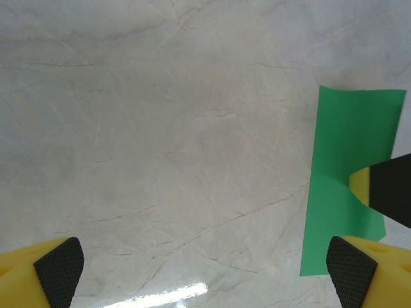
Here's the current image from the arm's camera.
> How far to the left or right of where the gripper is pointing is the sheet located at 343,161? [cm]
right 15.6
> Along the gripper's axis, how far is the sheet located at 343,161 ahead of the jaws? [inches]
6.9
